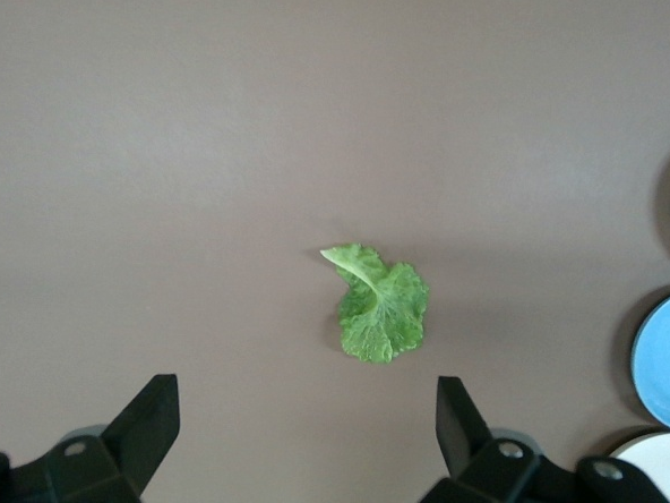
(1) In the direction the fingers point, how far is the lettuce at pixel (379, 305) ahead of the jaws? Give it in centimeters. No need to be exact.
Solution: It's 37 cm.
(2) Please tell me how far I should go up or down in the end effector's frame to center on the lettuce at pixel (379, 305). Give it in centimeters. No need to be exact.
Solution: It's 6 cm down.
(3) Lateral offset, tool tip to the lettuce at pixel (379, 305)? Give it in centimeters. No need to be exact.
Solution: From here, 6 cm right.
